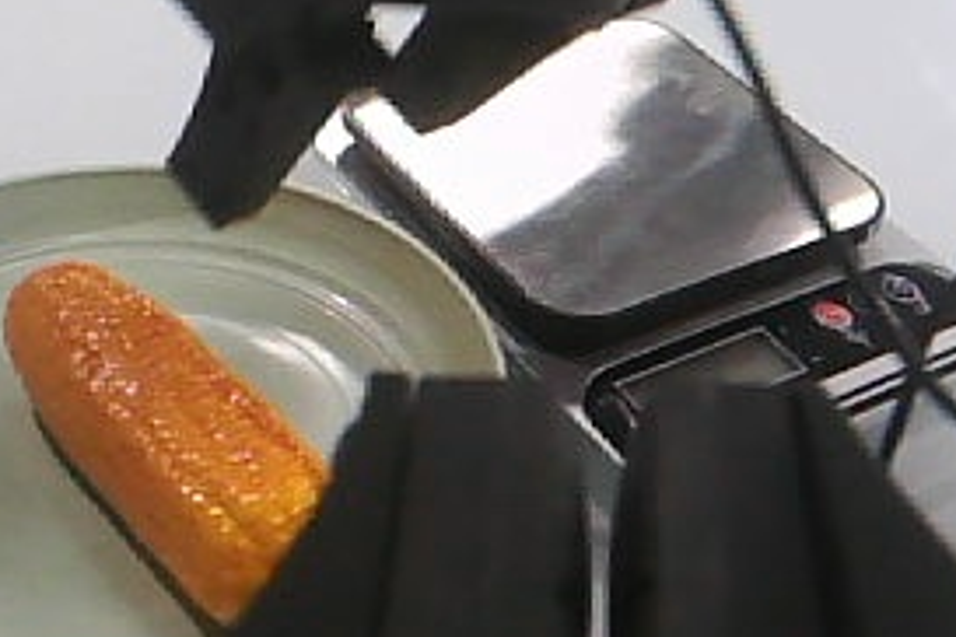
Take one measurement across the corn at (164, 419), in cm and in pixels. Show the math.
Physical size ≈ 4.6 cm
Edge pixels: (83, 489), (229, 364)
Size in pixels = √((229 - 83)² + (489 - 364)²) = 192 px
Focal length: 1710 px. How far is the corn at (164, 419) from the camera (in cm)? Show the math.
Depth = focal length × physical size / size in pixels = 1710 × 4.6 / 192 = 41.0 cm
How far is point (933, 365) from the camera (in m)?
0.502
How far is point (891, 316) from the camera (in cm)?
51.0
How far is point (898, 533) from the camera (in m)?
0.090
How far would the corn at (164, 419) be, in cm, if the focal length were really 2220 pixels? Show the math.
Depth = focal length × physical size / size in pixels = 2220 × 4.6 / 192 = 53.2 cm
